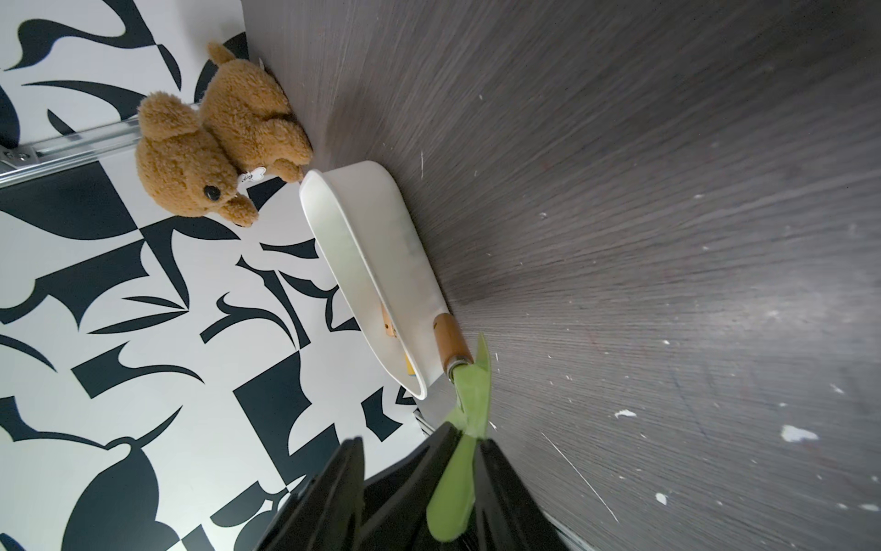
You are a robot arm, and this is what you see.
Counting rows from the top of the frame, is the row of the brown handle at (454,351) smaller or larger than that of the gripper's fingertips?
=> Smaller.
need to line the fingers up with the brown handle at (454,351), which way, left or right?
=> Right.
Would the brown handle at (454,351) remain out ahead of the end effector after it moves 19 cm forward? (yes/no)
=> No.
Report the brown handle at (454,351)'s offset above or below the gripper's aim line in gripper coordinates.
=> 6.0 cm down.
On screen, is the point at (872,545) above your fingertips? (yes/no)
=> No.
